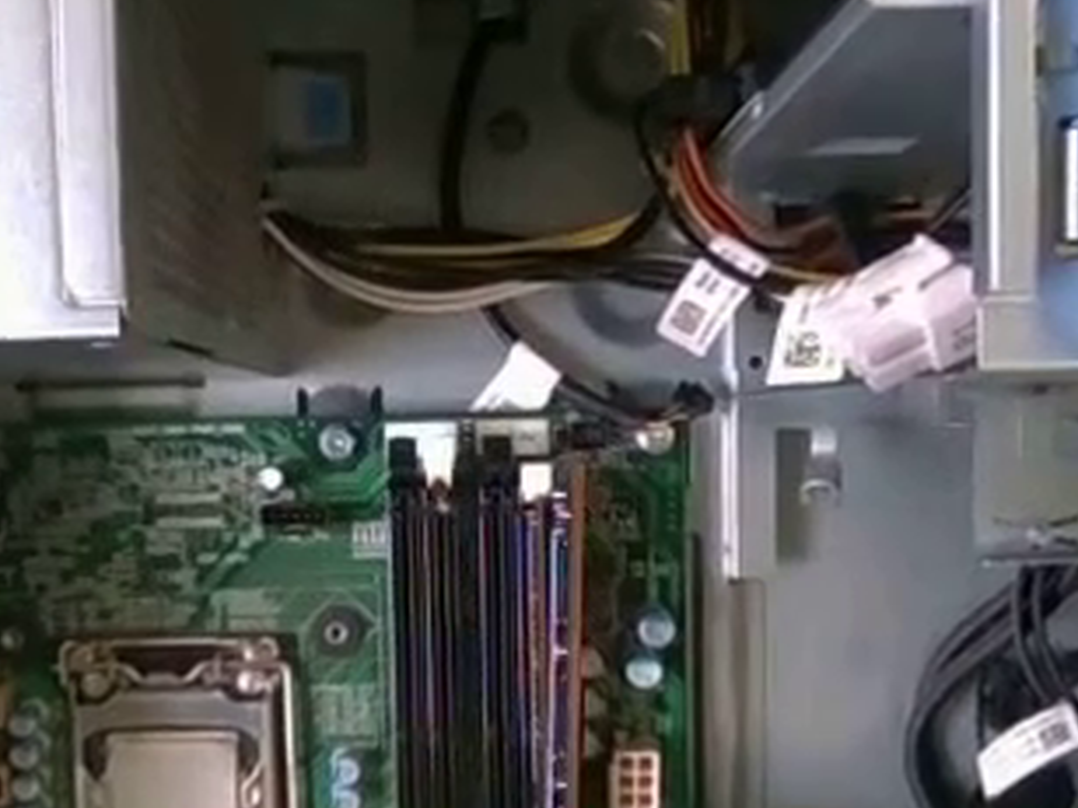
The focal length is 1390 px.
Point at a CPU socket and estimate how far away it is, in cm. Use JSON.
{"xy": [187, 718], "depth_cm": 31.7}
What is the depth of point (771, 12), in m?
0.219
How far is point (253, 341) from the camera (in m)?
0.279
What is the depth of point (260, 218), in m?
0.296
